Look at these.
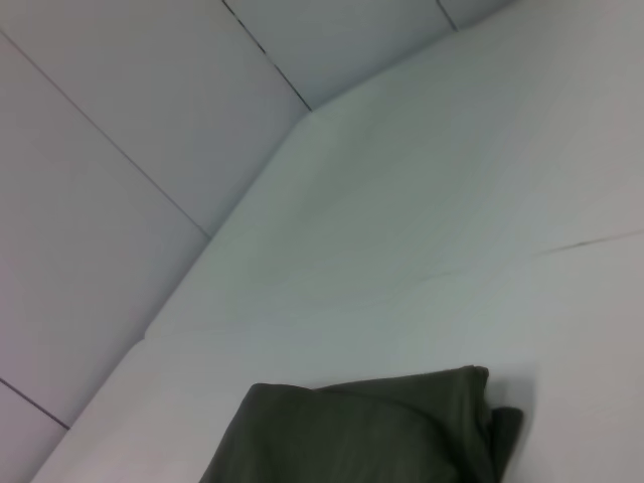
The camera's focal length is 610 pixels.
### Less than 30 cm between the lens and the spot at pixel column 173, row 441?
No.

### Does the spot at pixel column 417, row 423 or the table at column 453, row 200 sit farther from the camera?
It's the table at column 453, row 200.

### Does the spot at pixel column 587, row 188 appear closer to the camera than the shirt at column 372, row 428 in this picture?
No.

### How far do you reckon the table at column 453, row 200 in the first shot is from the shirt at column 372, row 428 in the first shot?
I'd say 28.1 cm.

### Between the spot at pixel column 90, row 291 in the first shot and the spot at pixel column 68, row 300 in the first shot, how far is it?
Around 3.3 cm.

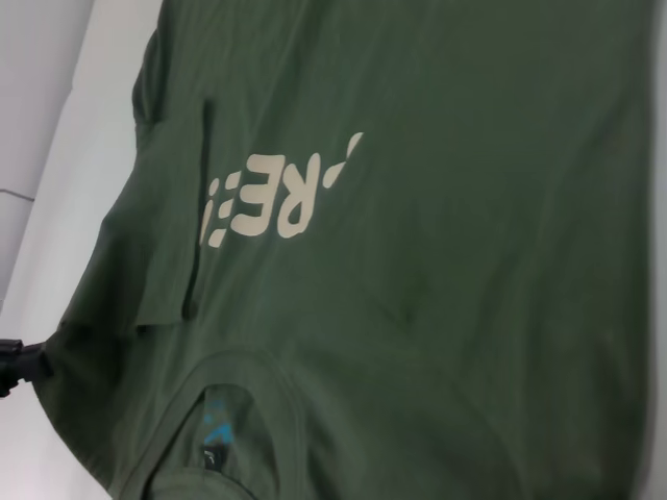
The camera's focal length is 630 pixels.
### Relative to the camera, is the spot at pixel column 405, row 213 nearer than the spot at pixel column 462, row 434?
No.

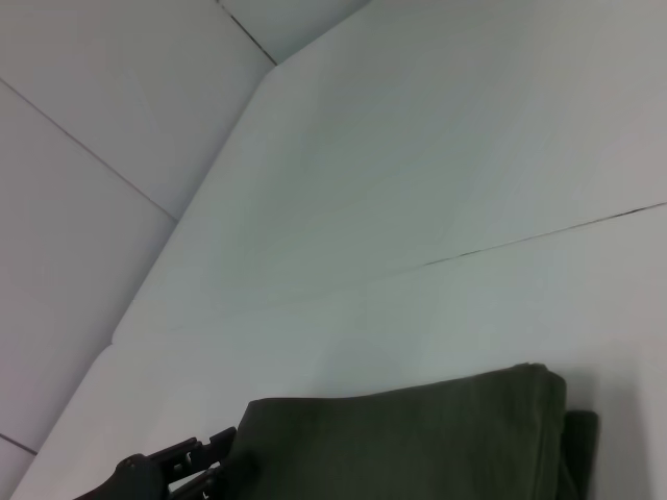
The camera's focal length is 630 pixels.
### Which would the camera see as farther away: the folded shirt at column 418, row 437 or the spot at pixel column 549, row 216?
It would be the spot at pixel column 549, row 216.

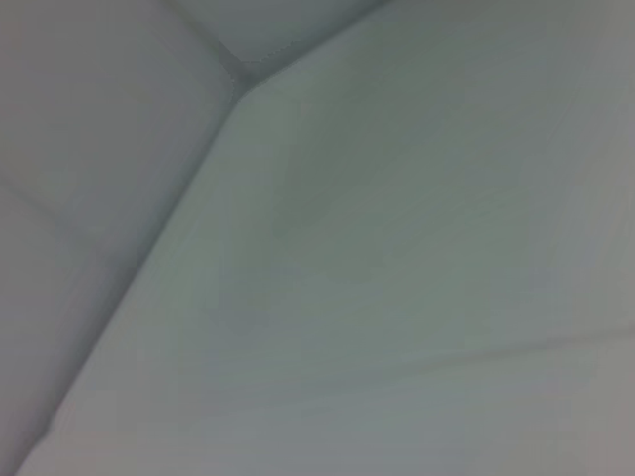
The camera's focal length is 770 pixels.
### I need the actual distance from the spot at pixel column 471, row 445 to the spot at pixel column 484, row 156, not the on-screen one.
I'd say 24.5 cm.

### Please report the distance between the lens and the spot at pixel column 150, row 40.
Maybe 103.2 cm.

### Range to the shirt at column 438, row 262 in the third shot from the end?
I'd say 27.6 cm.

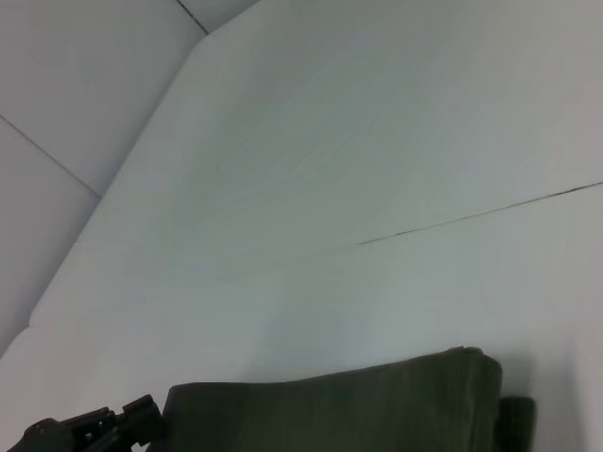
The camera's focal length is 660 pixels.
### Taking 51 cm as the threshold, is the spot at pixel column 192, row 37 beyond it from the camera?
Yes.

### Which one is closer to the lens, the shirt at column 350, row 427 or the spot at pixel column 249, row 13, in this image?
The shirt at column 350, row 427 is in front.

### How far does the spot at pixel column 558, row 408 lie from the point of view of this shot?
It's 29.6 cm away.

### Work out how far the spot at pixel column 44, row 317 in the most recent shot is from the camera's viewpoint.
I'd estimate 81.4 cm.

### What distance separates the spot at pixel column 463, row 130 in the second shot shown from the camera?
Roughly 28.5 cm.

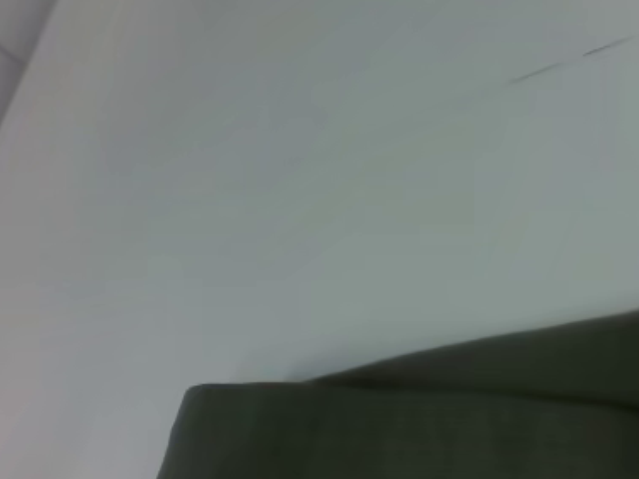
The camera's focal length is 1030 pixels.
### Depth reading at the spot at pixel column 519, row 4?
Somewhere near 41.6 cm.

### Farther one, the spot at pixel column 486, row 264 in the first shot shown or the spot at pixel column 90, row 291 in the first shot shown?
I'd go with the spot at pixel column 90, row 291 in the first shot shown.

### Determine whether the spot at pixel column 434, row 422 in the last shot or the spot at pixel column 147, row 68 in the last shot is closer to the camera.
Pretty sure it's the spot at pixel column 434, row 422 in the last shot.

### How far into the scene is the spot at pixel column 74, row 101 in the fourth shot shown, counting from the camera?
The depth is 94.0 cm.

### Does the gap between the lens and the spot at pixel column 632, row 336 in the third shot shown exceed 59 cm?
No.

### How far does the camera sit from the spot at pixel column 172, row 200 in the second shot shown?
50.2 cm from the camera.

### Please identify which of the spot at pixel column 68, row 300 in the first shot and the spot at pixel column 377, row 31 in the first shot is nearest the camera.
Pretty sure it's the spot at pixel column 68, row 300 in the first shot.

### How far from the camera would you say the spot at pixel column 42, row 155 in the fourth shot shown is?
89.7 cm.

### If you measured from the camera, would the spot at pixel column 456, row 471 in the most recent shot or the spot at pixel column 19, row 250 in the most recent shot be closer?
The spot at pixel column 456, row 471 in the most recent shot is closest.

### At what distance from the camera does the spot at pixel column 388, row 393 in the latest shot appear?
Roughly 30.6 cm.

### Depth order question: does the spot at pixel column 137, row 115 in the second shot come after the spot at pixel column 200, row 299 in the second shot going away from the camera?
Yes.

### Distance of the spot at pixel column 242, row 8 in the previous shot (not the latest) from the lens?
About 108.2 cm from the camera.

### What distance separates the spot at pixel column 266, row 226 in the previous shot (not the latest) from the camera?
Estimated at 58.1 cm.

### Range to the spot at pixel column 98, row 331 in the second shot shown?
50.9 cm or so.

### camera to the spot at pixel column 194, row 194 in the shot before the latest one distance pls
I'd estimate 73.8 cm.

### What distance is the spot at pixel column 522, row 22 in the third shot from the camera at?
Roughly 60.6 cm from the viewpoint.

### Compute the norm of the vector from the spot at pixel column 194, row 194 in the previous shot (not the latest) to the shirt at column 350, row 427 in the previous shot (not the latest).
Estimated: 45.4 cm.

